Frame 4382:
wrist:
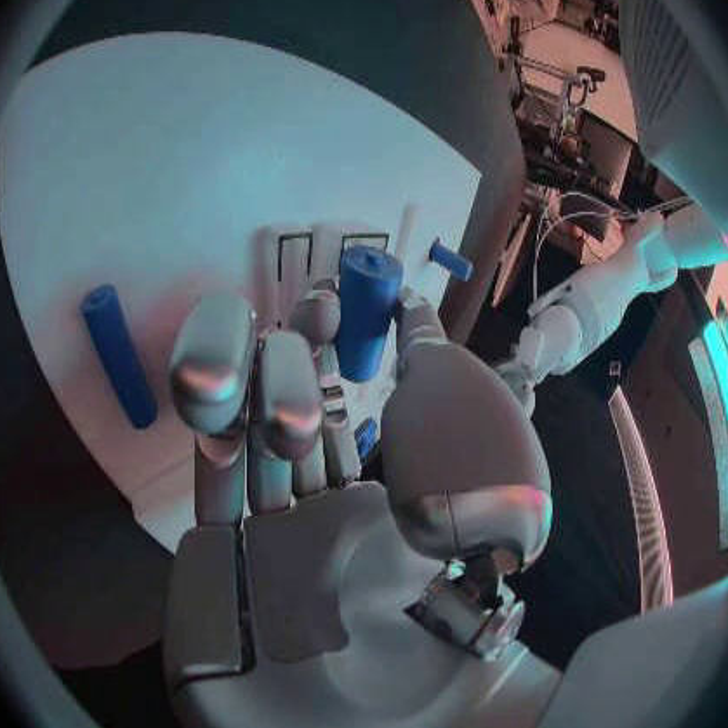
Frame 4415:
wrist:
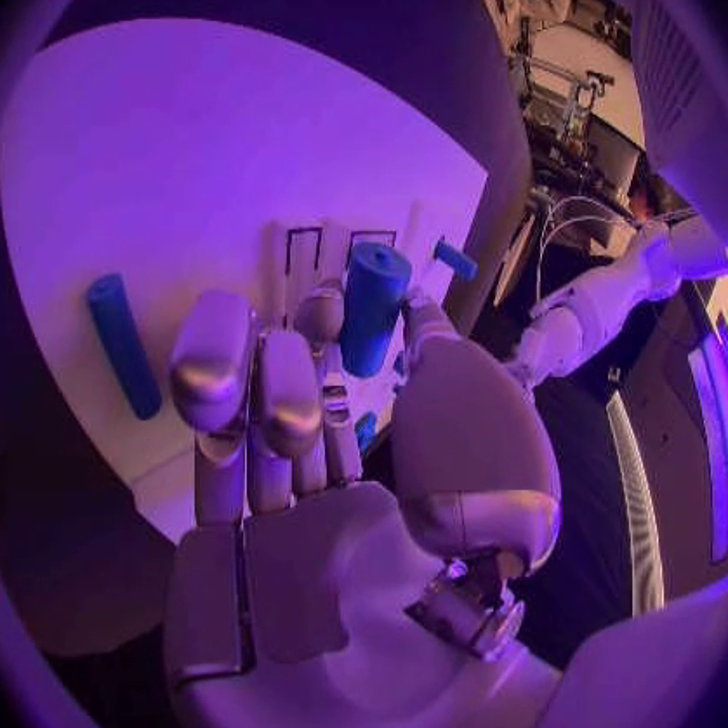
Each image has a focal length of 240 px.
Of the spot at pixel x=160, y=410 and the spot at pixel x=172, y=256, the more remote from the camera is the spot at pixel x=160, y=410.
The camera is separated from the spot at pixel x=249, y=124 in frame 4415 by 6.5 cm.
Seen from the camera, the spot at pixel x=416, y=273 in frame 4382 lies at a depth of 22.2 cm.
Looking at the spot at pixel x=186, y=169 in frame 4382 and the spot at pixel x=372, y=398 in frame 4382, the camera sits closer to the spot at pixel x=186, y=169 in frame 4382.
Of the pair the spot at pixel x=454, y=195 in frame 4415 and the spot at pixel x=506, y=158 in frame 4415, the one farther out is the spot at pixel x=506, y=158 in frame 4415.
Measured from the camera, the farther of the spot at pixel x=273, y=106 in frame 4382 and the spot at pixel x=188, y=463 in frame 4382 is the spot at pixel x=188, y=463 in frame 4382.
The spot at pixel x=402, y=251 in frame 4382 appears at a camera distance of 18.6 cm.
